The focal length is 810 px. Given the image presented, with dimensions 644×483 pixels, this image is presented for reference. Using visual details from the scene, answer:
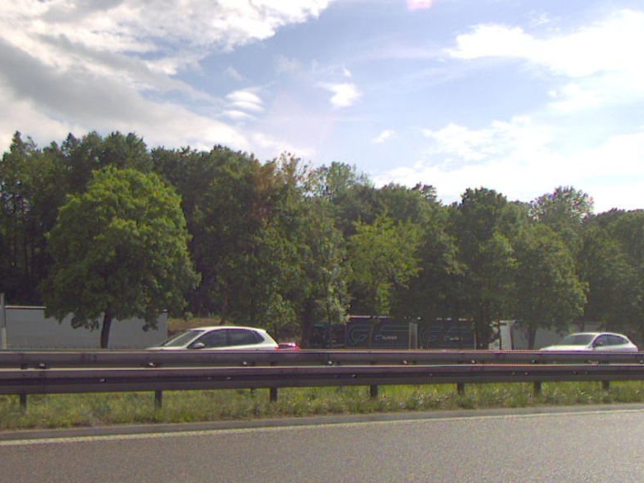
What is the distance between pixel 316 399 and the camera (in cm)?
1231

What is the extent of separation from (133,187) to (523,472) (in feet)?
118

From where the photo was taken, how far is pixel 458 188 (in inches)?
2557

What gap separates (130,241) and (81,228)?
2624 millimetres

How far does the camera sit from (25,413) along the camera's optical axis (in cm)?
965

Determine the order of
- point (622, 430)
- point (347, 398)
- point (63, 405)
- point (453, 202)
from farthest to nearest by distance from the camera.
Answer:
point (453, 202)
point (347, 398)
point (622, 430)
point (63, 405)

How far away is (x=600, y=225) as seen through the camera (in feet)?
231

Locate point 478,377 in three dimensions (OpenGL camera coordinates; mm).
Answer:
(3207, -2785, -17801)

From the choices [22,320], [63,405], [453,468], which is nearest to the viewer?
[453,468]

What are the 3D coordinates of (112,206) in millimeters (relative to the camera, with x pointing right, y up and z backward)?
(-10503, 1728, -39925)

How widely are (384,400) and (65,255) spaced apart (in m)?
35.6

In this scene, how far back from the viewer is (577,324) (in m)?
70.8

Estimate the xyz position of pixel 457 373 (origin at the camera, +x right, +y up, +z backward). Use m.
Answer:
(2.27, -2.23, -14.63)

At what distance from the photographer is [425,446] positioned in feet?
29.8

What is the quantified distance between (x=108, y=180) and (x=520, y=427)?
32.9 metres

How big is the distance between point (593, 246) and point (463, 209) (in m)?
13.4

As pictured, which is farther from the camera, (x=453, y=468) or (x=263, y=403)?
(x=263, y=403)

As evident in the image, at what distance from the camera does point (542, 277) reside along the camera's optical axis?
59449 mm

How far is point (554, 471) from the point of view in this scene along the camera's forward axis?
790 cm

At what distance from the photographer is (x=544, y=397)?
1521cm

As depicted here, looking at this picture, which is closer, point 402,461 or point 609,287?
point 402,461

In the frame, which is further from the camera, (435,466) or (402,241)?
(402,241)

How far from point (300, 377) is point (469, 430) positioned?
2922 mm
